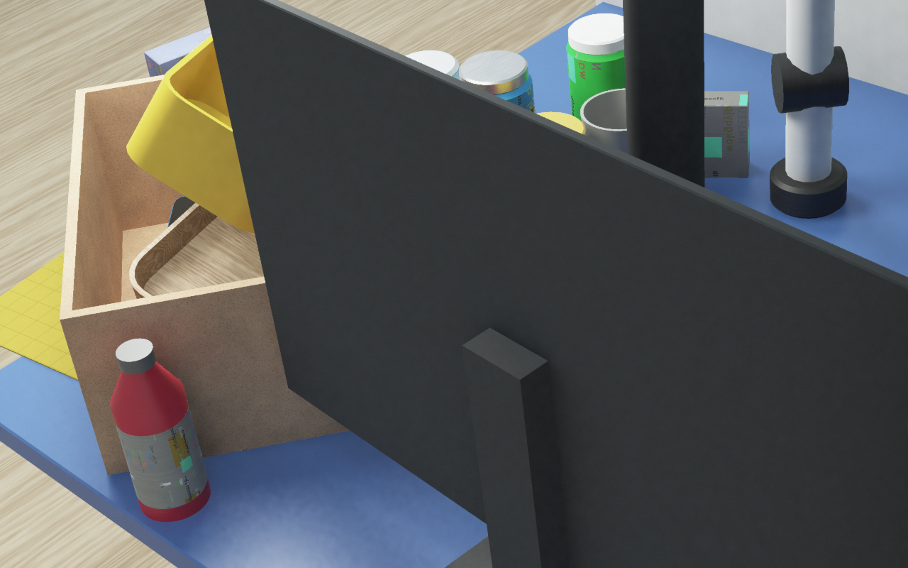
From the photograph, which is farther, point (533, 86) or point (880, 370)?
point (533, 86)

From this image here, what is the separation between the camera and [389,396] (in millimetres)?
1279

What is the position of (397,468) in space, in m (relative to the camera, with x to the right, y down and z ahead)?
(-0.048, 0.157, 1.434)

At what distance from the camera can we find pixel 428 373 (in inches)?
47.76

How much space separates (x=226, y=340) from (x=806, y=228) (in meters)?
0.600

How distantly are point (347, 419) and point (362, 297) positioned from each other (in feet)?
0.513

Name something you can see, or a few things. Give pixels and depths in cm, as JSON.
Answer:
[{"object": "bottle", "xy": [157, 436], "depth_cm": 135.9}]

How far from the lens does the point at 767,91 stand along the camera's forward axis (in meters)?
1.880

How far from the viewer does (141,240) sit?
1.765m

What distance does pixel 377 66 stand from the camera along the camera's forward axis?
1073 millimetres

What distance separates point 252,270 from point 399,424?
1.053ft

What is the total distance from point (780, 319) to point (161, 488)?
0.667 metres

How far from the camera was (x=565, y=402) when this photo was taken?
1090 mm

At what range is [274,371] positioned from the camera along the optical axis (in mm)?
1431

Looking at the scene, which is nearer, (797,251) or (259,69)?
(797,251)

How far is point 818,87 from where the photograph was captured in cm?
159.0

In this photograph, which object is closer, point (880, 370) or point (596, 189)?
point (880, 370)

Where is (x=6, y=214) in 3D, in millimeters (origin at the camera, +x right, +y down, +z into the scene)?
(-876, -137, 3295)
